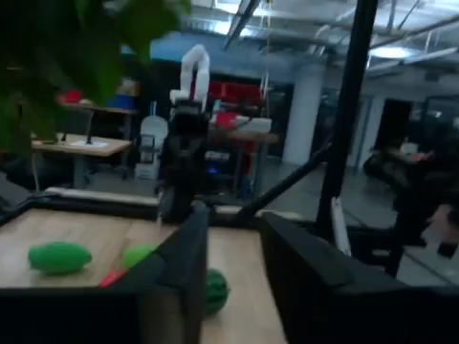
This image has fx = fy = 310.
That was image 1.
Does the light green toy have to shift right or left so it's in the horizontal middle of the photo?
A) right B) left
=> A
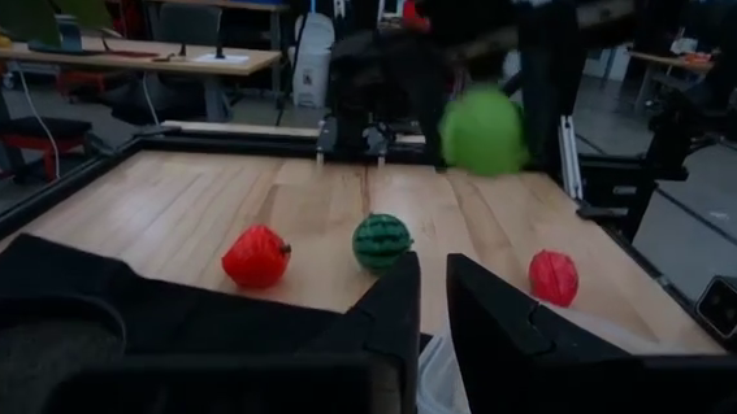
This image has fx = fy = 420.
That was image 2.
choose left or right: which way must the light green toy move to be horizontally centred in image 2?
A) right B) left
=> B
